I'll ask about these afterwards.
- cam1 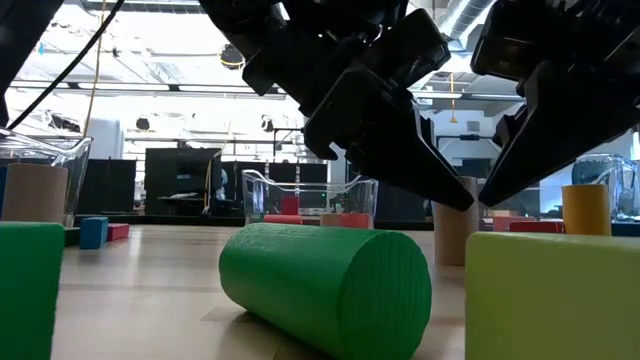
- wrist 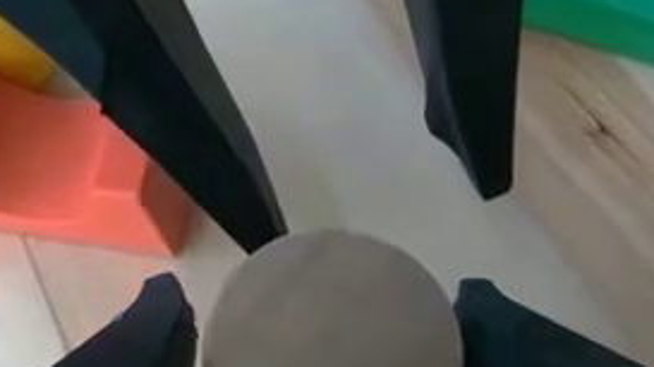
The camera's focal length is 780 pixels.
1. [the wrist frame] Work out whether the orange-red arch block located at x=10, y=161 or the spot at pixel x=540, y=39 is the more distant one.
The spot at pixel x=540, y=39.
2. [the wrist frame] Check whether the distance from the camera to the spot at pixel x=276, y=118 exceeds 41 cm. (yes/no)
No.
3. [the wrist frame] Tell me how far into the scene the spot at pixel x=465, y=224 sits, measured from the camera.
16.0 cm.
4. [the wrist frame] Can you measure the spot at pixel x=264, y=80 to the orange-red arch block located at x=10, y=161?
5.9 cm.
